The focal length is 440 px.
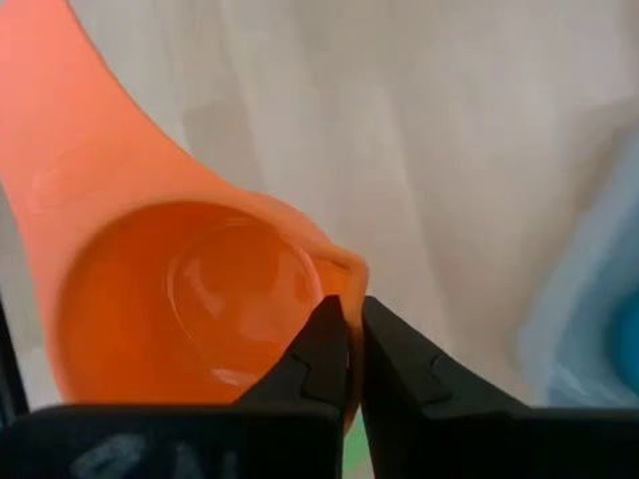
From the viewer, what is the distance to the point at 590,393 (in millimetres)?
268

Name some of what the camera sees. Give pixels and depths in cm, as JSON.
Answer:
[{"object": "orange measuring cup", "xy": [163, 287], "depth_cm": 13.0}]

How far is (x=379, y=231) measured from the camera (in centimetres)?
28.6

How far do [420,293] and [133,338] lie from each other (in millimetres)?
202

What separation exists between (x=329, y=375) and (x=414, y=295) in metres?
0.23

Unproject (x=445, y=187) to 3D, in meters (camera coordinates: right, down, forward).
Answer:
(0.079, -0.033, 0.278)

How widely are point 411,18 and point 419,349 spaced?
25.7cm

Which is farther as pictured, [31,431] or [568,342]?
[568,342]

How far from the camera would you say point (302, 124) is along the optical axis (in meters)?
0.29

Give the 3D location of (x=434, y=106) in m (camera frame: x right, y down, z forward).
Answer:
(0.072, -0.084, 0.276)

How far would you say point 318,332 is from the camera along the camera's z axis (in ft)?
0.27

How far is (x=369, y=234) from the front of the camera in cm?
28.7

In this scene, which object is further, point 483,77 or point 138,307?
point 483,77

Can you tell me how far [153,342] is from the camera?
126mm

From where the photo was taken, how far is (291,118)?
0.29m

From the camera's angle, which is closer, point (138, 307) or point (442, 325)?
point (138, 307)

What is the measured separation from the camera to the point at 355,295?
0.10 metres

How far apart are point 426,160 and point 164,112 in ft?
0.60
